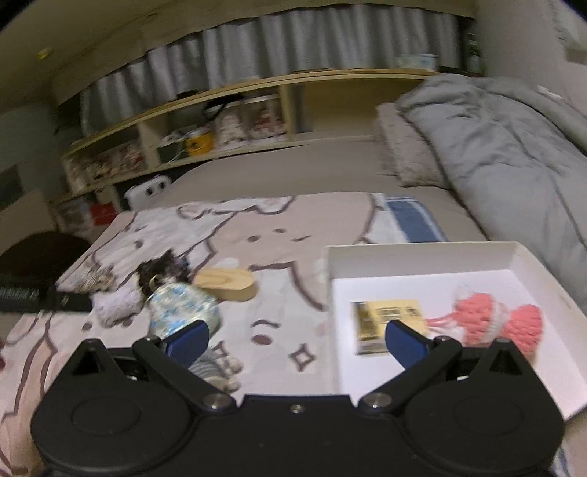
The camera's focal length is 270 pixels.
Please compute the straight-line distance between the spot at <380, 281> and the spot at <156, 315>. (in cm) Answer in a sentence.
It's about 29.3 centimetres.
Tell me how far into the scene the spot at <186, 96> sits, measured from the camera. (in cm) Answer in a sentence.
Its depth is about 96.7 centimetres.
Compute the depth of the spot at <459, 299> in camera coordinates. (in cm) Answer in a sentence.
The spot at <459, 299> sits about 26.9 centimetres away.
Depth estimate for the spot at <380, 281>, please. (in cm) Tell me briefly.
Close to 35.0 centimetres.
I want to know how far the spot at <116, 98> is from the camera. (in cm) Tell me briefly.
Roughly 118.9 centimetres from the viewpoint.
how much farther is the spot at <156, 315> compared to the spot at <199, 383>
(in cm) Answer in a sentence.
It's 24.2 centimetres farther away.
